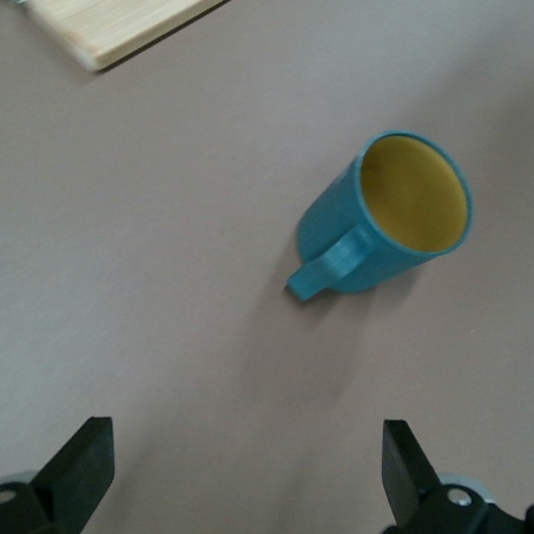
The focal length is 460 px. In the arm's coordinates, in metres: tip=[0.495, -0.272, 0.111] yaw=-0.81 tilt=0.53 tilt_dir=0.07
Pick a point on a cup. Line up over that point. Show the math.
Cup: pixel (396, 210)
Going straight down, the gripper lands at: (192, 420)
Gap right in the picture: about 0.130 m
Gap up in the picture: about 0.135 m
Picture right, in the arm's axes = (cos(yaw), sin(yaw)) = (cos(-0.81), sin(-0.81)) = (0.689, -0.724)
Picture up, in the arm's axes = (-sin(yaw), cos(yaw)) = (0.724, 0.689)
Move = gap right * picture right + gap up * picture up = 0.130 * (0.689, -0.724) + 0.135 * (0.724, 0.689) = (0.187, -0.001) m
Target = tip + move = (0.495, -0.272) + (0.187, -0.001) = (0.682, -0.273) m
Distance to move = sqrt(0.187^2 + (-0.001)^2) = 0.187 m
Lined up before the move (within 0.02 m)? 0.187 >= 0.02, so no
